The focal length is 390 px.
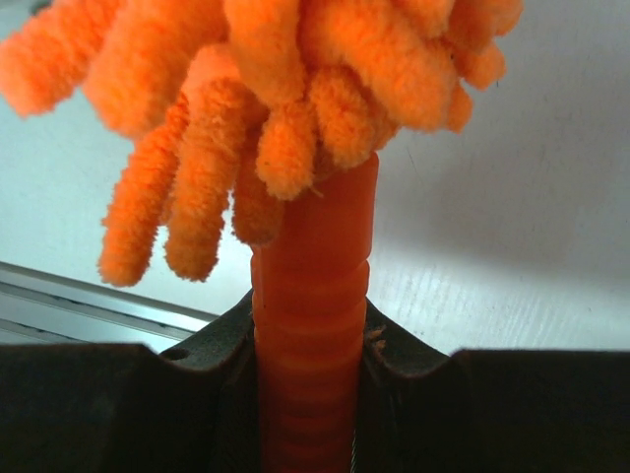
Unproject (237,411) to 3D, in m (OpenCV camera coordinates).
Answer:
(-0.013, 0.030, 0.068)

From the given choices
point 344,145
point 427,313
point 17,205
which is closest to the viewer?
point 344,145

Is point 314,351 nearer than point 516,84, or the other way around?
point 314,351

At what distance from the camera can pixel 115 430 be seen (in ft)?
0.11

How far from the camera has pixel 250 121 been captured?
0.210 ft

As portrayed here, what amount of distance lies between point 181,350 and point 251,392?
1.7 cm

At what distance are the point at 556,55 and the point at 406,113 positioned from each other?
0.18 metres

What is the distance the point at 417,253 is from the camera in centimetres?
22.0

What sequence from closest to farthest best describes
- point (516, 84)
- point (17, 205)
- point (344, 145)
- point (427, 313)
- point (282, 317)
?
1. point (344, 145)
2. point (282, 317)
3. point (516, 84)
4. point (427, 313)
5. point (17, 205)

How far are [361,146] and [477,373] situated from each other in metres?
0.04

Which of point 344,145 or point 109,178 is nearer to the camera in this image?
point 344,145

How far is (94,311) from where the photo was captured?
0.879 feet

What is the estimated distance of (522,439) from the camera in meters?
0.03

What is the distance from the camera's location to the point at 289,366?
0.08m

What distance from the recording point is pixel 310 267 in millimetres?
77

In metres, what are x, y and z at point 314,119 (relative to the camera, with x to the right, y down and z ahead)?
(0.000, -0.019, 0.060)

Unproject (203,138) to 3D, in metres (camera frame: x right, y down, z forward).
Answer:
(-0.017, -0.016, 0.061)

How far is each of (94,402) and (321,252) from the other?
49 millimetres

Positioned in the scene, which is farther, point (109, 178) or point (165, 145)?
point (109, 178)

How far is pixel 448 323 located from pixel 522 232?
65 mm

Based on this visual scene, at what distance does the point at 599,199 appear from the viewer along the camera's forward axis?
0.20 metres

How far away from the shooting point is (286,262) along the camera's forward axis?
7.7cm
